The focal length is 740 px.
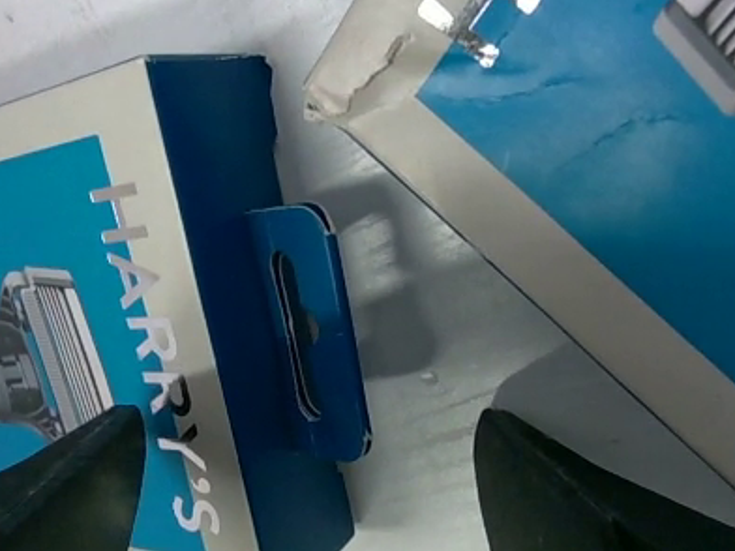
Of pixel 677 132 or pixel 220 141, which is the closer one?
pixel 677 132

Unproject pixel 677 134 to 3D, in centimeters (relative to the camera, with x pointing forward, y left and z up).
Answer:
(9.1, -3.7, 1.7)

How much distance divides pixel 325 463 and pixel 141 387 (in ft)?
0.148

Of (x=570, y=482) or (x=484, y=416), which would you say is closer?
(x=570, y=482)

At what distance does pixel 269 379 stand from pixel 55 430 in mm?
58

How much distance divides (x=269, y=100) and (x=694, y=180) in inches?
3.47

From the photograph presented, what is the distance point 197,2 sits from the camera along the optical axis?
15.5 centimetres

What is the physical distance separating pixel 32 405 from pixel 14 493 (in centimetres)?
8.1

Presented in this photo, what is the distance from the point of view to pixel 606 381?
13.7 cm

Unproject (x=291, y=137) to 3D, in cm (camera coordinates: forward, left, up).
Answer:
(15.3, 1.6, 2.8)

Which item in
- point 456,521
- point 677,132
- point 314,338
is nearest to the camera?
point 677,132

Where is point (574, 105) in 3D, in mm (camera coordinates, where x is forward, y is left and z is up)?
(96, -26, 21)

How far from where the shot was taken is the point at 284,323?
14.3cm

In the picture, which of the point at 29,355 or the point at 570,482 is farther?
the point at 29,355

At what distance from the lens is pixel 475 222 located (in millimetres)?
105

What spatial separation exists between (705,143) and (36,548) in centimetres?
9.6

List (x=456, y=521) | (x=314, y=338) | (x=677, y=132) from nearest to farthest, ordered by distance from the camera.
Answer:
(x=677, y=132) → (x=314, y=338) → (x=456, y=521)

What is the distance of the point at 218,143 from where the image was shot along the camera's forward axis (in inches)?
5.47

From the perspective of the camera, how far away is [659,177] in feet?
0.307

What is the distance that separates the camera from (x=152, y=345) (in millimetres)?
141

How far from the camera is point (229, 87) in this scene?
142 mm

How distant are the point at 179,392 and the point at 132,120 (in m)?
0.052

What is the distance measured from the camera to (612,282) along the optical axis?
0.099m
